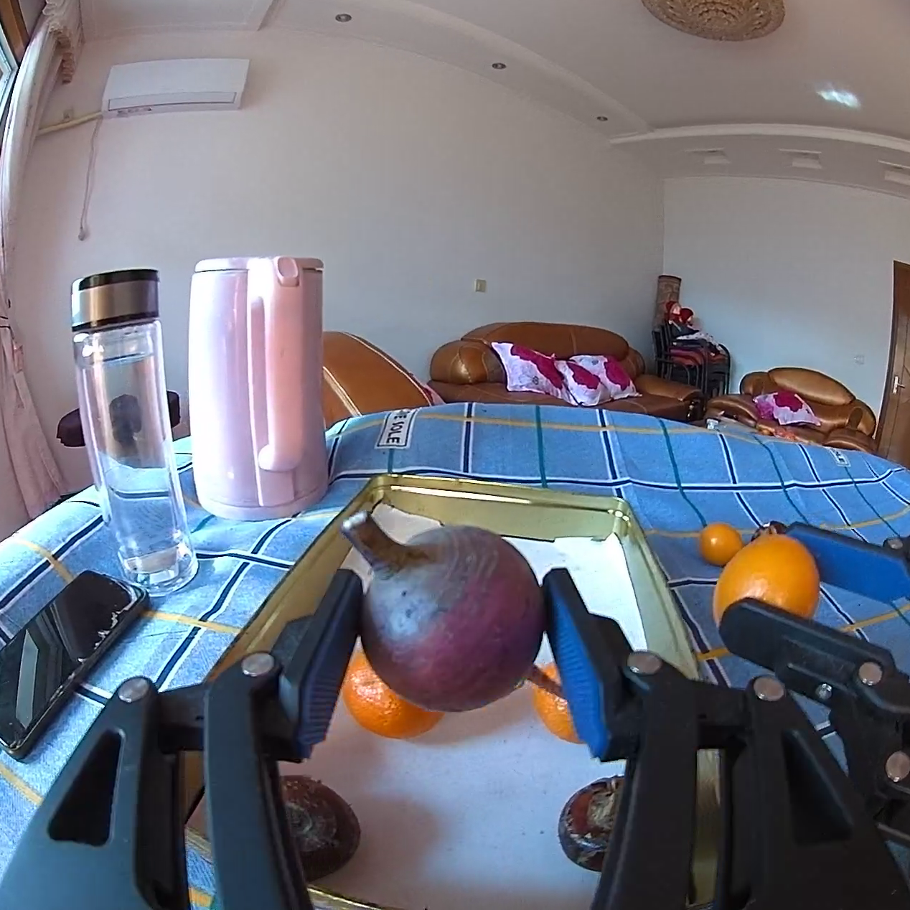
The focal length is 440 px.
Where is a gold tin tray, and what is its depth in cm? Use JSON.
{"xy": [514, 497], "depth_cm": 33.2}
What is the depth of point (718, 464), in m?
0.442
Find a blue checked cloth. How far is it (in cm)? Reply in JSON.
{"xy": [608, 443], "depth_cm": 46.7}
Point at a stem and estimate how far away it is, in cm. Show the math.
Pixel: (390, 549)
Edge pixels: (344, 522), (407, 566)
Size in pixels = sqrt((407 - 344)^2 + (566 - 522)^2) = 77 px
Physical size ≈ 1.9 cm
Distance from the camera = focal length * physical size / size in pixels = 440 * 1.9 / 77 = 10.9 cm
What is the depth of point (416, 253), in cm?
255.8
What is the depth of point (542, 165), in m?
2.839
